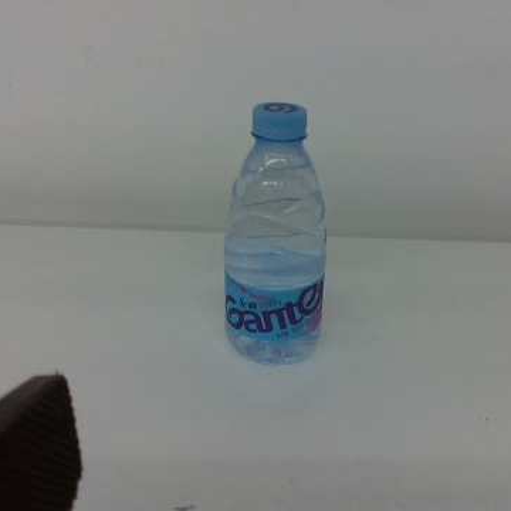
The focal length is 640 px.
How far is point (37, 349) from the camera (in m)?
0.44
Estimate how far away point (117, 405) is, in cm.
39.6
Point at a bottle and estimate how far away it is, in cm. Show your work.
Location: (276, 234)
Edges: (276, 102), (276, 364)
Size in the image = 364 - 102 = 262 px
Real size ~ 16.8 cm
Depth = focal length * real size / size in the image = 640 * 16.8 / 262 = 41.0 cm
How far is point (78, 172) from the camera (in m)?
0.64
